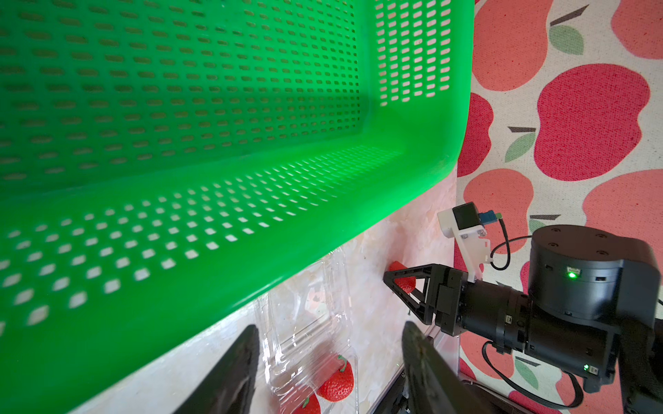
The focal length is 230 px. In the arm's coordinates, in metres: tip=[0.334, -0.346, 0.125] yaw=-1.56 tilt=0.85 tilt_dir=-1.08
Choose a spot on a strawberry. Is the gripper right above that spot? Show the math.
Strawberry: pixel (337, 387)
Where the gripper would land: (225, 264)
Offset right in the picture ~ 0.092 m
Offset up in the picture ~ -0.137 m
Picture right, in the arm's axes = (cos(yaw), sin(yaw)) = (cos(-1.56), sin(-1.56)) = (0.011, -1.000)
Picture up, in the arm's axes = (-sin(yaw), cos(yaw)) = (1.000, 0.011)
Move = offset right * picture right + offset up * picture up = 0.092 * (0.011, -1.000) + (-0.137) * (1.000, 0.011) = (-0.136, -0.094) m
New position = tip + move = (0.334, -0.346) + (-0.136, -0.094) = (0.198, -0.440) m
Distance to move = sqrt((-0.136)**2 + (-0.094)**2) = 0.165 m
Lined up (within 0.02 m)? 0.165 >= 0.02, so no
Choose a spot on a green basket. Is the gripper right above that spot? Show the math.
Green basket: pixel (215, 135)
Where the gripper would land: (225, 264)
Offset right in the picture ~ -0.004 m
Offset up in the picture ~ 0.085 m
Picture right, in the arm's axes = (cos(yaw), sin(yaw)) = (cos(-1.56), sin(-1.56)) = (0.011, -1.000)
Picture up, in the arm's axes = (-sin(yaw), cos(yaw)) = (1.000, 0.011)
Move = offset right * picture right + offset up * picture up = -0.004 * (0.011, -1.000) + 0.085 * (1.000, 0.011) = (0.085, 0.005) m
New position = tip + move = (0.334, -0.346) + (0.085, 0.005) = (0.419, -0.341) m
Distance to move = sqrt(0.085**2 + 0.005**2) = 0.085 m
Lined up (within 0.02 m)? 0.085 >= 0.02, so no
